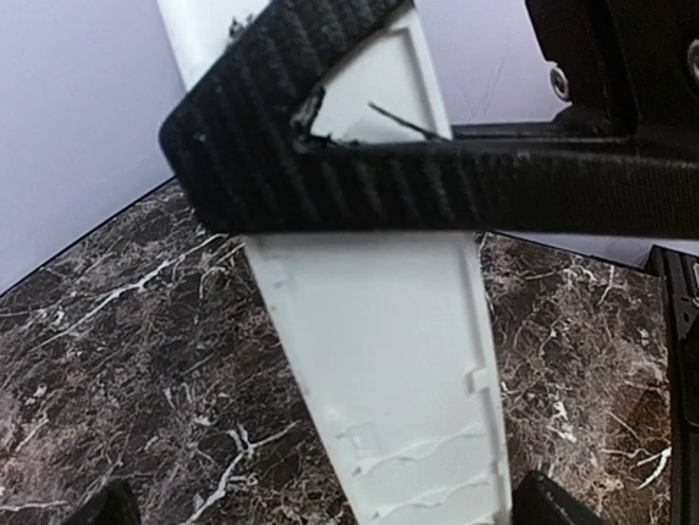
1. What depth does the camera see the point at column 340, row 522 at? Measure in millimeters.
311 mm.
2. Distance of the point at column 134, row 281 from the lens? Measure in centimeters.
52.2 cm.
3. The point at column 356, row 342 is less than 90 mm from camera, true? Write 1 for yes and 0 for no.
1
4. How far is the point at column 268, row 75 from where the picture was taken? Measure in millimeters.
49 mm.
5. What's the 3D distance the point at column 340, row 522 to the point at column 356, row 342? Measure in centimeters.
29.5 cm.
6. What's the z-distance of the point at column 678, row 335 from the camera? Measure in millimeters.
444 mm.
